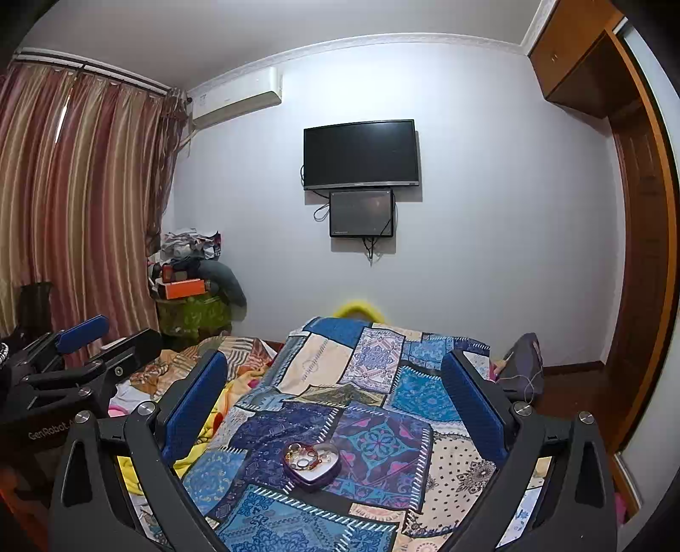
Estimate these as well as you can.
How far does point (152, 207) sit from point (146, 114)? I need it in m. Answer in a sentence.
distance from point (146, 114) to point (152, 207) is roughly 0.90 metres
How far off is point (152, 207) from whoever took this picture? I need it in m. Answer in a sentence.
From the viewpoint of this photo, point (152, 207) is 1.81 metres away.
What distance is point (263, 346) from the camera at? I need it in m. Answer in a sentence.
The range from the camera to point (263, 346) is 1.23 metres.
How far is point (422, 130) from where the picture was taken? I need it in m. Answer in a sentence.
The depth of point (422, 130) is 1.41 metres.
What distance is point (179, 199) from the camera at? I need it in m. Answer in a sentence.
Point (179, 199) appears at a camera distance of 2.04 metres.
